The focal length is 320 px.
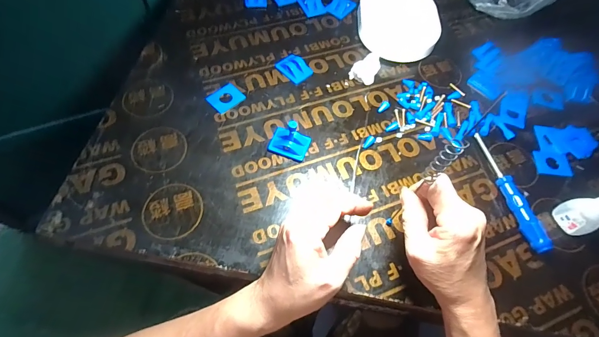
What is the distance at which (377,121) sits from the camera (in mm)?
415

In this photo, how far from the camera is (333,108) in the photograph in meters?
0.420

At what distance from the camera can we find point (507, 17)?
20.18 inches

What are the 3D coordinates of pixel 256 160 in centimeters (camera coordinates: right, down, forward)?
(-5.2, -0.9, 37.6)

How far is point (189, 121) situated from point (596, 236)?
1.639 feet

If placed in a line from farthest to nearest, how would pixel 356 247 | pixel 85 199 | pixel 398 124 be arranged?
pixel 398 124 → pixel 85 199 → pixel 356 247

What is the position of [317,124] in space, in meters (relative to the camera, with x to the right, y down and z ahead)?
(0.024, -0.057, 0.406)

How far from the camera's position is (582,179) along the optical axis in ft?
1.280

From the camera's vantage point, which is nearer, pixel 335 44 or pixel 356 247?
pixel 356 247

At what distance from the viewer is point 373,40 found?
47.4 cm

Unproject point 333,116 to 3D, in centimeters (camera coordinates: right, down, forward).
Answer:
(4.4, -6.8, 41.4)

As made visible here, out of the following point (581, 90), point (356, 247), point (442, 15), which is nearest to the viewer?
point (356, 247)

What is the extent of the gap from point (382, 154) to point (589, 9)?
603 mm

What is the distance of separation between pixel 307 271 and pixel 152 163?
225 mm

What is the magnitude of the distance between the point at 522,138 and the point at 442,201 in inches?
9.31

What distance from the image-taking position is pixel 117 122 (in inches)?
15.37

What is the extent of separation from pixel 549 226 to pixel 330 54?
0.351 m

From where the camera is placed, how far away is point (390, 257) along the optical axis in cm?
33.5

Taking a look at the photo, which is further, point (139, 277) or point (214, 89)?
point (139, 277)

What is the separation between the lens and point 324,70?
1.488 feet

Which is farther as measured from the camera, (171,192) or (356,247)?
(171,192)

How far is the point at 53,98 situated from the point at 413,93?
1063 mm

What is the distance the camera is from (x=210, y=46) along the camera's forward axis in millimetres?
461
